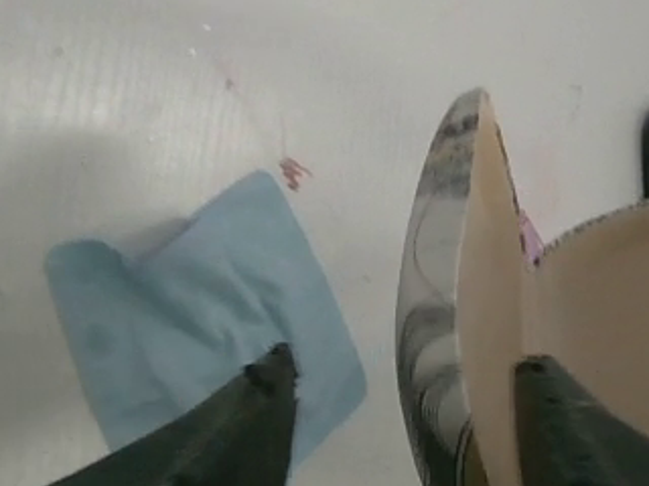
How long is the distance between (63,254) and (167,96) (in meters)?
0.07

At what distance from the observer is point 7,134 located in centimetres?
29.8

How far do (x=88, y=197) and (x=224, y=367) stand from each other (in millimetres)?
94

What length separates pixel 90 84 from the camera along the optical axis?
31.5cm

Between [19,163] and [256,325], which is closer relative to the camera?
[19,163]

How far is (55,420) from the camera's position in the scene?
0.31 m

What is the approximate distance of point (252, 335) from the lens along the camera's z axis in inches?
14.42

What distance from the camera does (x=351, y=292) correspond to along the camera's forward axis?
40.1 centimetres

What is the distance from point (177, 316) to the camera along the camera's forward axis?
343mm

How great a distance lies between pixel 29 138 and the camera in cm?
30.3

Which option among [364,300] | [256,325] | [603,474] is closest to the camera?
[603,474]

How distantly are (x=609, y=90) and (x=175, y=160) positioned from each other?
332mm

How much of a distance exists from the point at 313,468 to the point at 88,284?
0.482ft

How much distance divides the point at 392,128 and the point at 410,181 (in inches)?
1.19

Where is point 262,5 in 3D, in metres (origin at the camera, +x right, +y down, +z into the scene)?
(-0.026, -0.104, 0.359)

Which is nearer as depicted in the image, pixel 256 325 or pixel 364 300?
pixel 256 325

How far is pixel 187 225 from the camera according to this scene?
13.51 inches

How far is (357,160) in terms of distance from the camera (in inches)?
15.66

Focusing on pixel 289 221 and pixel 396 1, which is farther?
pixel 396 1

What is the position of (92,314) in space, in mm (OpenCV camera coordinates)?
(-88, 28, 321)

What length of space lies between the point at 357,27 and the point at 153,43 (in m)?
0.11

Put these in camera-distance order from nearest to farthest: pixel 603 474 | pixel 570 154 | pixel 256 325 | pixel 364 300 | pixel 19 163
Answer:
pixel 603 474 < pixel 19 163 < pixel 256 325 < pixel 364 300 < pixel 570 154

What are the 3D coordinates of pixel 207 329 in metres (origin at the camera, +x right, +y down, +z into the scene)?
(-0.049, 0.037, 0.352)
